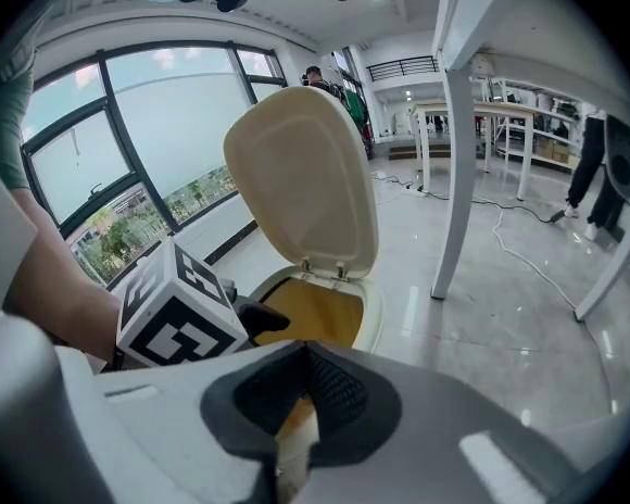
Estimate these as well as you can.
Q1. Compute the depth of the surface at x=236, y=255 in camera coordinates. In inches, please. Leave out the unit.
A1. 52.9

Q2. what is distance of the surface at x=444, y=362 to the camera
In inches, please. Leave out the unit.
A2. 14.0

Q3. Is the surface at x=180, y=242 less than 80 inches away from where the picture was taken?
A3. Yep

